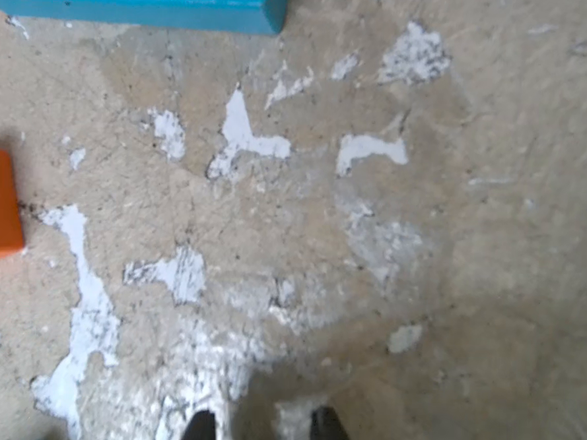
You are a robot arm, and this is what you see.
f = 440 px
From the camera, how far is the spot at pixel 78,296? Roughly is fine.
Answer: 0.12 m.
For this image, determine the depth of the spot at pixel 302,349. Roughly is fine.
Answer: 0.11 m.
Find the distance between the spot at pixel 549,435 and the camera. Roughly is fine.
Answer: 0.09 m.
Which is farther out, the spot at pixel 63,200 or the spot at pixel 537,356?
Answer: The spot at pixel 63,200.
How far is the spot at pixel 230,14 from where the picture was taken? Roughly is fine.
Answer: 0.10 m.
Estimate the distance from the camera to the spot at pixel 299,439. Roughly is fine.
Answer: 0.10 m.
